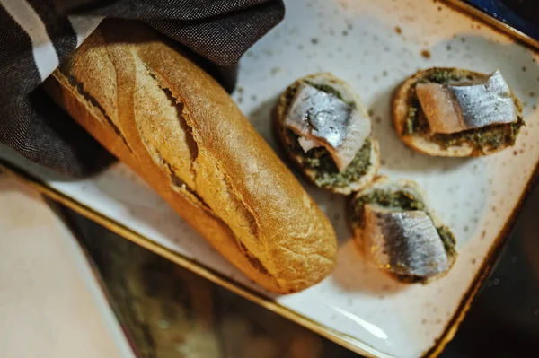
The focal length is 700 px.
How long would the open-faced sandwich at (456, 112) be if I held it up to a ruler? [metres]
0.068
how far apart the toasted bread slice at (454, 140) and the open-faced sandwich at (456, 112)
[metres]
0.021
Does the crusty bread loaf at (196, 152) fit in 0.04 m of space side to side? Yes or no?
No
